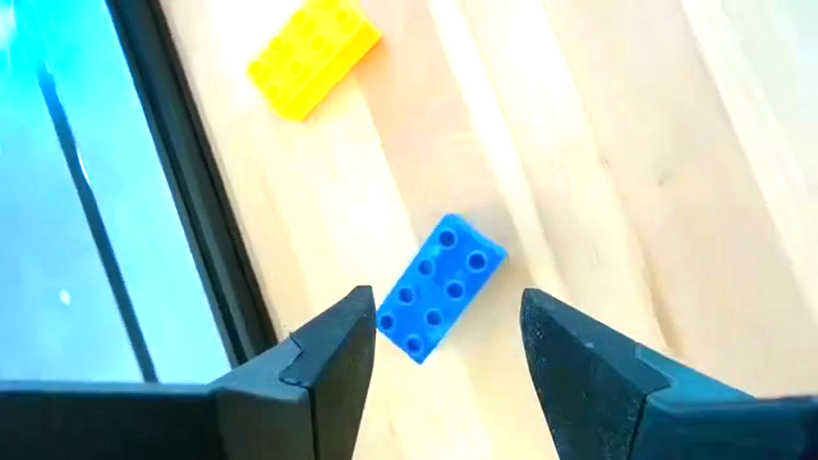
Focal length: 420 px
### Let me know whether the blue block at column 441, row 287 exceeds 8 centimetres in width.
no

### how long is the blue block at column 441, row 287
6.4 centimetres

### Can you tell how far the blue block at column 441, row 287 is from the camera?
18.5 centimetres

